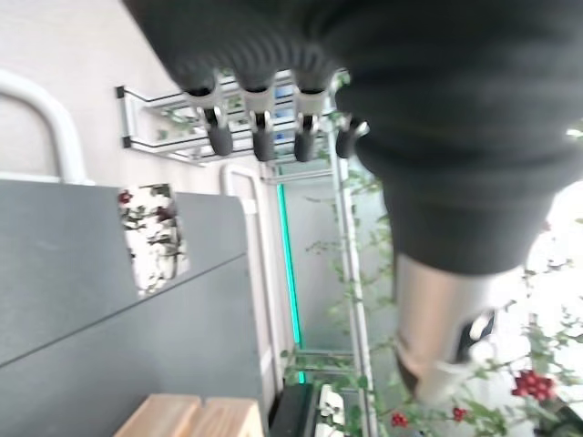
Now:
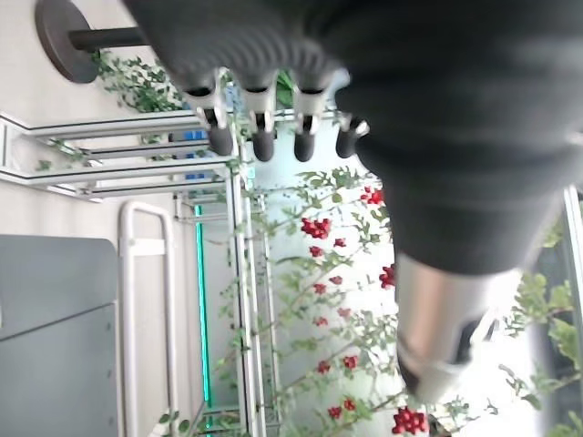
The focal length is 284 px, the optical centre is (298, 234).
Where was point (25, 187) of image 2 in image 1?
[152, 154]
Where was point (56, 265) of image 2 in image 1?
[210, 219]
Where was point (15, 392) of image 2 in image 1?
[199, 323]
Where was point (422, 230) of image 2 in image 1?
on the gripper
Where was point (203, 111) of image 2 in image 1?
on the gripper
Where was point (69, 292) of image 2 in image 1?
[220, 243]
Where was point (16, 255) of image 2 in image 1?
[188, 210]
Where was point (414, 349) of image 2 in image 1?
on the gripper
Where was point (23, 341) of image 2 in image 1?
[199, 282]
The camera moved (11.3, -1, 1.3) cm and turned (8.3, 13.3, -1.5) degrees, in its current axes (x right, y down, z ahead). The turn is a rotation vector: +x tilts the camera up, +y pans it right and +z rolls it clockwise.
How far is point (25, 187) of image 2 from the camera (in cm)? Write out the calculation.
In image 1: (152, 154)
Lens distortion: small
Without the rotation = (152, 154) rotated by (-8.3, -13.3, 1.5) degrees = (65, 183)
Parallax in x = 65 - 25 = 40 px
Pixels from centre = 65 - 298 = -233 px
Depth = (focal length · move right - pixels from centre · move ahead) / parallax = (284 · 11.3 - (-233) · 1.3) / 40 = (3209.2 - (-302.9)) / 40 = 3512.1 / 40 = 87.8 cm
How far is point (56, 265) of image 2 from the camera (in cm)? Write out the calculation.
In image 1: (210, 219)
Lens distortion: small
Without the rotation = (210, 219) rotated by (-8.3, -13.3, 1.5) degrees = (130, 258)
Parallax in x = 130 - 56 = 74 px
Pixels from centre = 130 - 298 = -168 px
Depth = (focal length · move right - pixels from centre · move ahead) / parallax = (284 · 11.3 - (-168) · 1.3) / 74 = (3209.2 - (-218.4)) / 74 = 3427.6 / 74 = 46.3 cm
